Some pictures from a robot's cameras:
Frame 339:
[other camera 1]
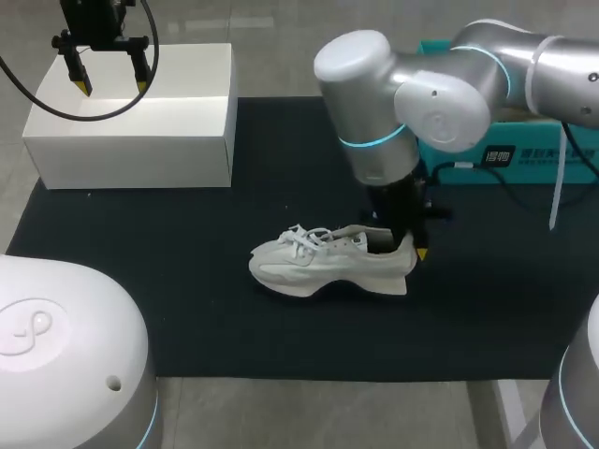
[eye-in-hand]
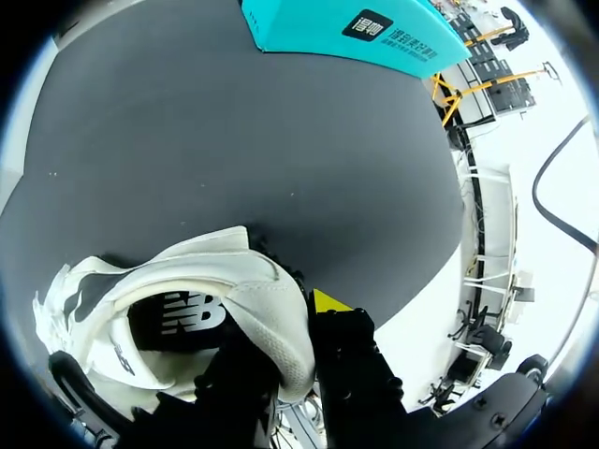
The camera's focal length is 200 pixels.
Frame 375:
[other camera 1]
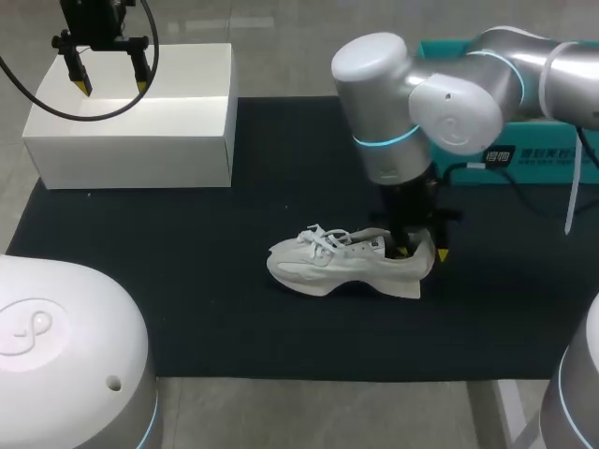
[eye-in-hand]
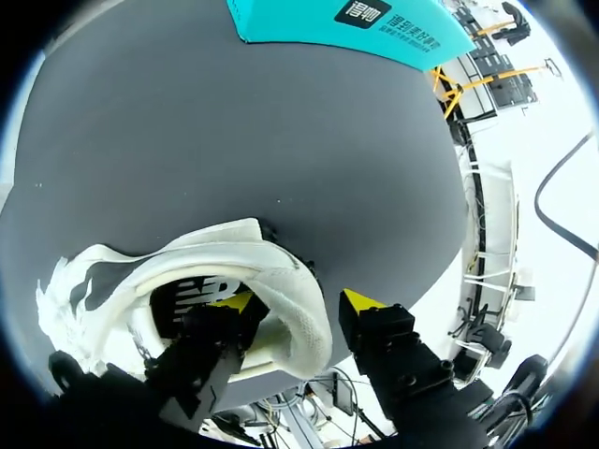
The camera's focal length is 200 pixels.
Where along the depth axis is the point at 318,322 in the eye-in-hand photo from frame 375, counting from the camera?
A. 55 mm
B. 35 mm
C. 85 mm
C. 85 mm
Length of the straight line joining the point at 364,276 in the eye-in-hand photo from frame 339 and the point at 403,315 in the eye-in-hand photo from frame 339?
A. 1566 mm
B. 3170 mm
A. 1566 mm
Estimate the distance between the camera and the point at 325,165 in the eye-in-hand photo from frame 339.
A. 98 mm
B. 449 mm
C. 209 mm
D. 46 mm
C. 209 mm
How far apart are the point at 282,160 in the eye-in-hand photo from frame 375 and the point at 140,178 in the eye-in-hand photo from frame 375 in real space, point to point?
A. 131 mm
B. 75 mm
A. 131 mm
